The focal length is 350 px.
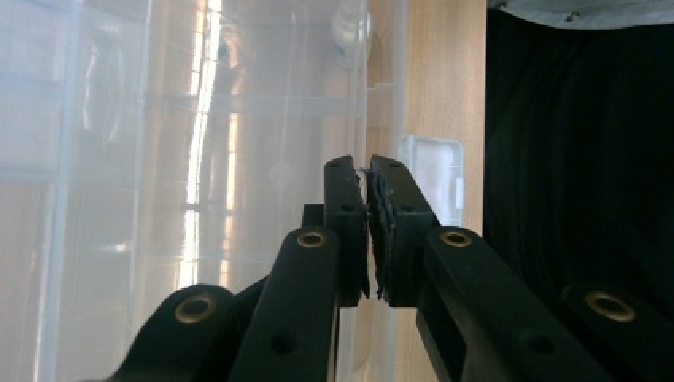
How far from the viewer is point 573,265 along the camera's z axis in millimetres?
272

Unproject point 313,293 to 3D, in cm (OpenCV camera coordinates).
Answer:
(-0.4, 1.8, 6.1)

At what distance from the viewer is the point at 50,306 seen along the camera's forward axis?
0.231 metres

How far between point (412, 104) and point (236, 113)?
14.8cm

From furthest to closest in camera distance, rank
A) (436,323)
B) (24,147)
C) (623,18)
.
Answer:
(623,18), (24,147), (436,323)

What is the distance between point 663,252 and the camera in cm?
23.4

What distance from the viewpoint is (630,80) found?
0.250 meters

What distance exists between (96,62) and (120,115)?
0.124ft

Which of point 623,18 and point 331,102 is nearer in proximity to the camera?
point 331,102

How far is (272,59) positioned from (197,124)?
0.073m

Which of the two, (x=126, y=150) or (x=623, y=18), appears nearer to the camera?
(x=126, y=150)

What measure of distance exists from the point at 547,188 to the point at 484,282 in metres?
0.268

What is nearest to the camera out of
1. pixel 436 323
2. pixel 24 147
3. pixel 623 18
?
pixel 436 323

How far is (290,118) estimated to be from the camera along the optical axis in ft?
0.837

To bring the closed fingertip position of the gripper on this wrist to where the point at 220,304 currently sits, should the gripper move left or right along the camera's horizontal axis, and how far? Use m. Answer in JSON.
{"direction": "left", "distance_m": 0.026}

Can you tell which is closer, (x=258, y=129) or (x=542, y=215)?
(x=258, y=129)

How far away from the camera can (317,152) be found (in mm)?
253

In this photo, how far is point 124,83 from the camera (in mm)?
243

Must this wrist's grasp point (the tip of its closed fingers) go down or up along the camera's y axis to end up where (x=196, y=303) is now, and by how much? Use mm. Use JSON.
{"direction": "down", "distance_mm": 25}

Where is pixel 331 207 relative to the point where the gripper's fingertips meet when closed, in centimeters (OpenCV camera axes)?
(-0.6, 0.9, -1.8)

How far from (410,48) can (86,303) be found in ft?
1.046

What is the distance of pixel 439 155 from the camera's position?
0.744 ft

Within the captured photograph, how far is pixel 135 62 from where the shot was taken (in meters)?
0.245

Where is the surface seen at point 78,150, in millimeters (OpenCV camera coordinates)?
(-176, -28, 233)

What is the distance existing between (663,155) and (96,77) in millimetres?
390

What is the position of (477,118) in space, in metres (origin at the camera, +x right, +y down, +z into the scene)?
(0.120, -0.062, 0.294)

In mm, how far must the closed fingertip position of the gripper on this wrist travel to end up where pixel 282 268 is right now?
46
